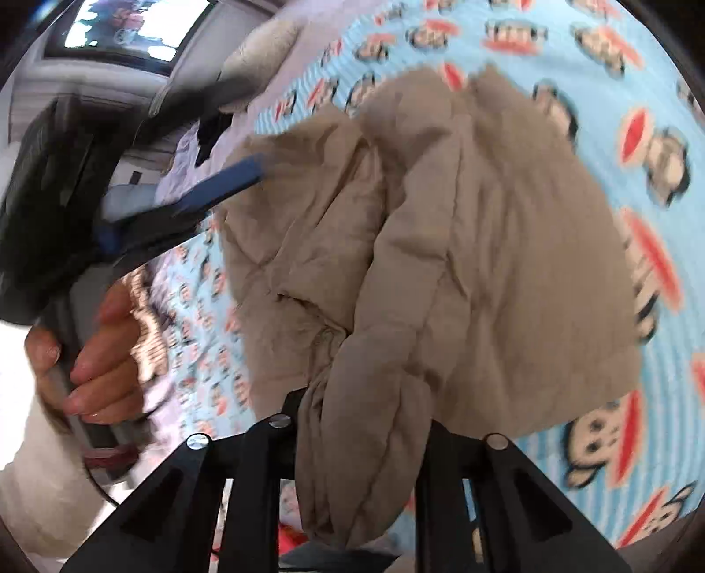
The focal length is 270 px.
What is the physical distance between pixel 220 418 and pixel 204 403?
0.377 feet

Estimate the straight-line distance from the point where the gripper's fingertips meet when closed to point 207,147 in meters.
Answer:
1.101

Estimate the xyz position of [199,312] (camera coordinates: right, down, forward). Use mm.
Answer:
(-399, 30, 667)

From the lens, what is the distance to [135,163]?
1.544 m

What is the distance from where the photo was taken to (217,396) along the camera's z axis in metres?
0.544

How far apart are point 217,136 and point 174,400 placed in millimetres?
973

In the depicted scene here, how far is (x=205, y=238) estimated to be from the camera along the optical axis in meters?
0.661

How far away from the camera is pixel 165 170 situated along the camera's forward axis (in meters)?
1.776

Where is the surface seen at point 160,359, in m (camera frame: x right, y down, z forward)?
(-0.670, 0.211, 0.801)

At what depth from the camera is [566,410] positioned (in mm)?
124

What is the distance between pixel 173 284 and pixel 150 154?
174.3 cm

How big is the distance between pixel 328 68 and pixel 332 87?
69mm

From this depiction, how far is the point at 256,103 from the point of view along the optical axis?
57.1 centimetres

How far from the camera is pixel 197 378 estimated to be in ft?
2.138

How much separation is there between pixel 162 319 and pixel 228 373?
2.019 feet

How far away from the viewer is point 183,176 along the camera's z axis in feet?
3.583

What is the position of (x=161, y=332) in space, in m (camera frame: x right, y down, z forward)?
(-0.693, 0.118, 0.848)

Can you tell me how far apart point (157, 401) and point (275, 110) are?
1.039 meters

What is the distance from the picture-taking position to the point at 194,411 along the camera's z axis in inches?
25.62
